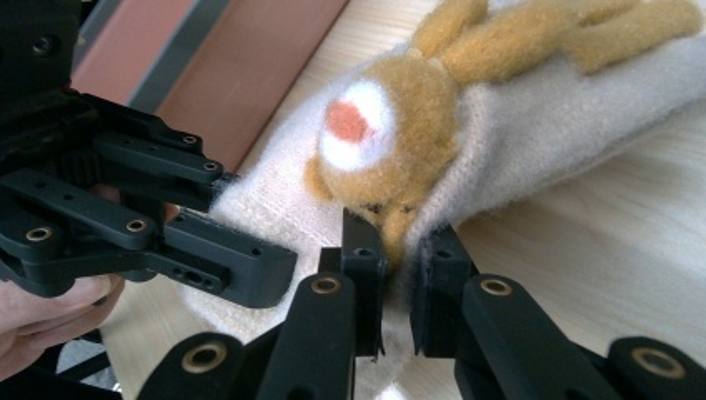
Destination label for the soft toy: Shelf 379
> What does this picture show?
Black grippers are around a pale knitted item with a fuzzy golden-brown toy animal on it, on a light wooden surface.
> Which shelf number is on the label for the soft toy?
Shelf 379
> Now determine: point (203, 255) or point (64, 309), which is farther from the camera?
point (64, 309)
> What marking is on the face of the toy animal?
It has a white round patch with an orange-red spot in it.
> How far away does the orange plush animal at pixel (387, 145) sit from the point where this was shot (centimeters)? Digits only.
8.8
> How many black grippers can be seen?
There are two black grippers.
